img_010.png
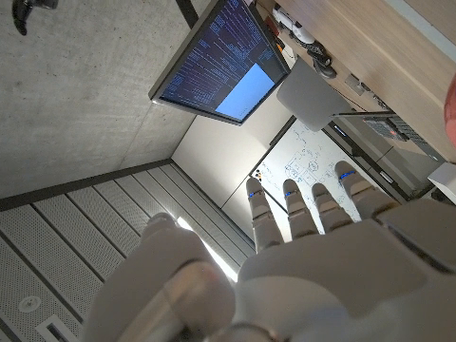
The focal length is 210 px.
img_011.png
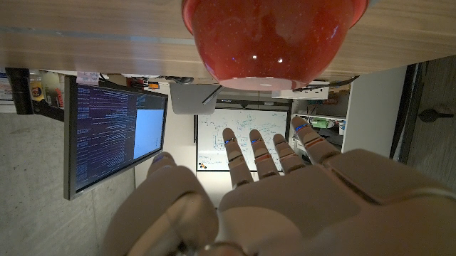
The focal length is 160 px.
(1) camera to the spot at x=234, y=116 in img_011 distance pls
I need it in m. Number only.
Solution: 2.00
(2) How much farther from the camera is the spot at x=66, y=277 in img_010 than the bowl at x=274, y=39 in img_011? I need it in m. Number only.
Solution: 1.16
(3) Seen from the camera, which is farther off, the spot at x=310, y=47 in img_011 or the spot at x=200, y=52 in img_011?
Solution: spot at x=200, y=52 in img_011
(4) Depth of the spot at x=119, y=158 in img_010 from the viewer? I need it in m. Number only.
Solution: 2.01
